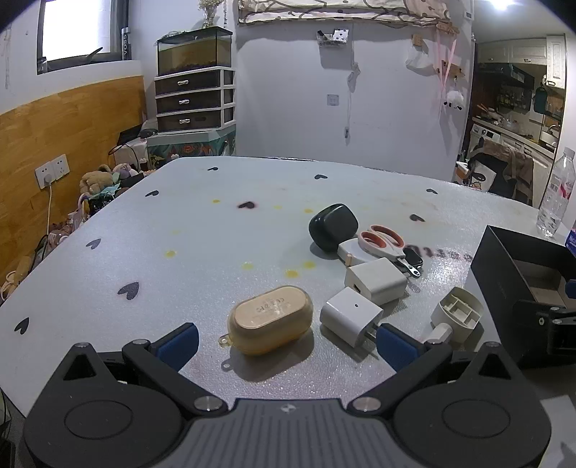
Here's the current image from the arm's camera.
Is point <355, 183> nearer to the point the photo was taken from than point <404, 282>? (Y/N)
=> N
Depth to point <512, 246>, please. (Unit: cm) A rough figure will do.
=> Looks like 28 centimetres.
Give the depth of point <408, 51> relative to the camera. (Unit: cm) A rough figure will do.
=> Maybe 81 centimetres.
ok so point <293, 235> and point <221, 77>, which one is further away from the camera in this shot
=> Farther: point <221, 77>
